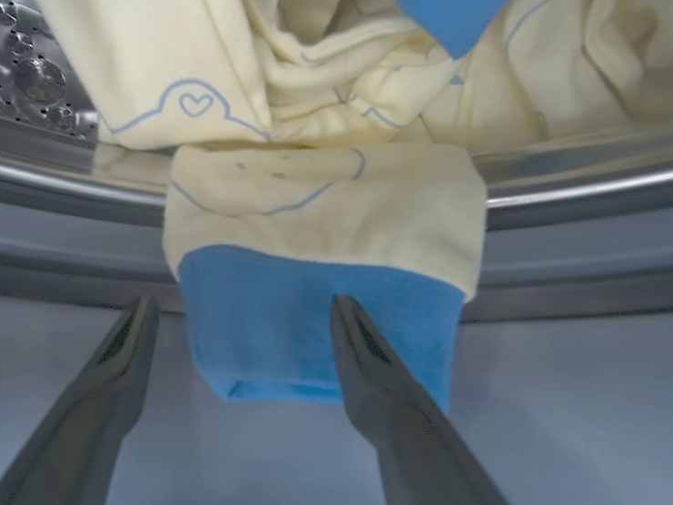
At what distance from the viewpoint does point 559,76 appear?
16.1cm

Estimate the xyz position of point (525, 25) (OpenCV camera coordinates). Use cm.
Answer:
(6.5, -7.9, 16.4)

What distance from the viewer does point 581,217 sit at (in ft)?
0.458

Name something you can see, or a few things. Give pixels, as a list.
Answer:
- clothes (321, 199)

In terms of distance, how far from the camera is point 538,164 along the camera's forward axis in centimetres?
15.2

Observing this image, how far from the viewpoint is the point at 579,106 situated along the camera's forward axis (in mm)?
159

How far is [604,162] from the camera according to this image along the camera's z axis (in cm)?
14.3

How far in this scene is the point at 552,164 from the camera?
5.91 inches

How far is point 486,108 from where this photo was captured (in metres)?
0.173

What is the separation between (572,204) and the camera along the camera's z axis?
14.2 cm
